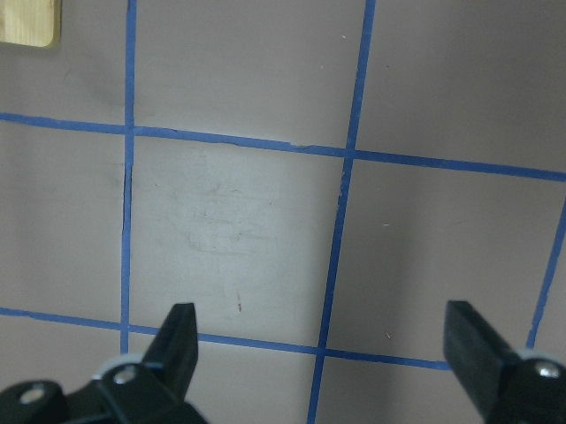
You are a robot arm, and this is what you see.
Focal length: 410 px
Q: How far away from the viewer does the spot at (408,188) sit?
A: Somewhere near 0.447 metres.
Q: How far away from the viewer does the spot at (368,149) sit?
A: Somewhere near 0.440 metres.
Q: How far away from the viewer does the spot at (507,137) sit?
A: Somewhere near 0.430 metres.
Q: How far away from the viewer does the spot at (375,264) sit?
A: Somewhere near 0.467 metres.
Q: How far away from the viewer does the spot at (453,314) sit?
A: Somewhere near 0.137 metres.
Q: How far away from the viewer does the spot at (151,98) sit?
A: Somewhere near 0.439 metres.
